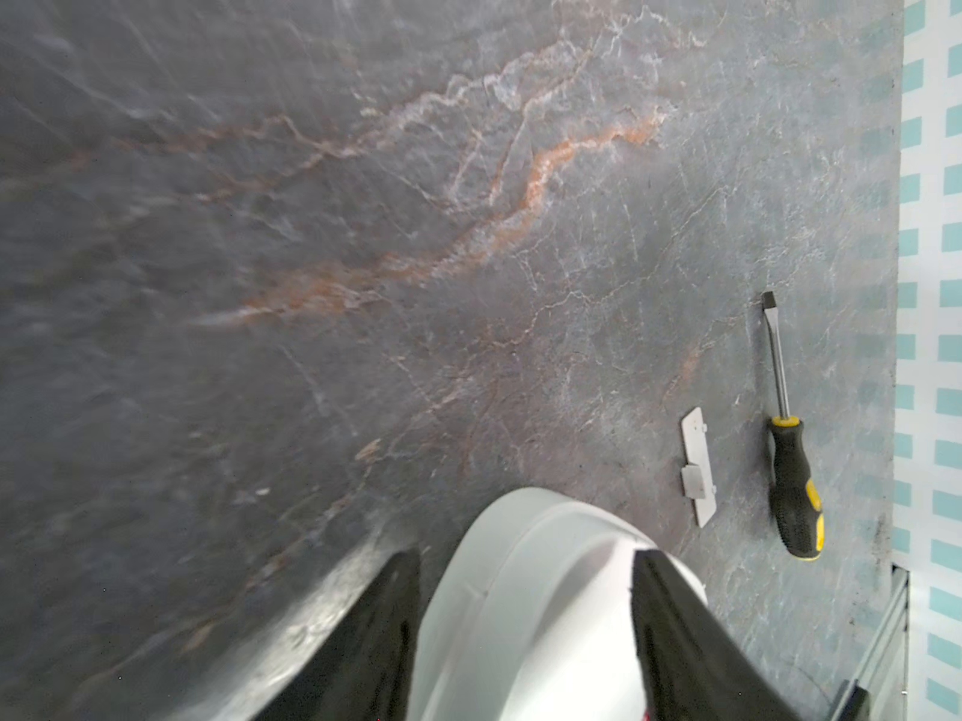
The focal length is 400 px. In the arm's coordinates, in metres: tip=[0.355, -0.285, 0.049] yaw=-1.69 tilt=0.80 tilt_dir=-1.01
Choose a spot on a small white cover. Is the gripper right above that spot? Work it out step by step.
Small white cover: at (700, 459)
Where the gripper would land: (502, 565)
Offset right in the picture ~ 0.136 m
Offset up in the picture ~ -0.002 m
Picture right, in the arm's axes = (cos(yaw), sin(yaw)) = (cos(-1.69), sin(-1.69)) = (-0.119, -0.993)
Picture up, in the arm's axes = (-sin(yaw), cos(yaw)) = (0.993, -0.119)
Move = offset right * picture right + offset up * picture up = 0.136 * (-0.119, -0.993) + (-0.002) * (0.993, -0.119) = (-0.018, -0.135) m
Target = tip + move = (0.355, -0.285) + (-0.018, -0.135) = (0.337, -0.420) m
Distance to move = sqrt((-0.018)**2 + (-0.135)**2) = 0.136 m
Lined up (within 0.02 m)? 0.136 >= 0.02, so no
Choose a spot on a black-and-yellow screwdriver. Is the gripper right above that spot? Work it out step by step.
Black-and-yellow screwdriver: at (789, 476)
Where the gripper would land: (502, 565)
Offset right in the picture ~ 0.220 m
Offset up in the picture ~ -0.023 m (measured in the arm's xy plane; from this camera angle, the point appears above the landing spot)
Picture right, in the arm's axes = (cos(yaw), sin(yaw)) = (cos(-1.69), sin(-1.69)) = (-0.119, -0.993)
Picture up, in the arm's axes = (-sin(yaw), cos(yaw)) = (0.993, -0.119)
Move = offset right * picture right + offset up * picture up = 0.220 * (-0.119, -0.993) + (-0.023) * (0.993, -0.119) = (-0.049, -0.216) m
Target = tip + move = (0.355, -0.285) + (-0.049, -0.216) = (0.306, -0.501) m
Distance to move = sqrt((-0.049)**2 + (-0.216)**2) = 0.221 m
Lined up (within 0.02 m)? 0.221 >= 0.02, so no
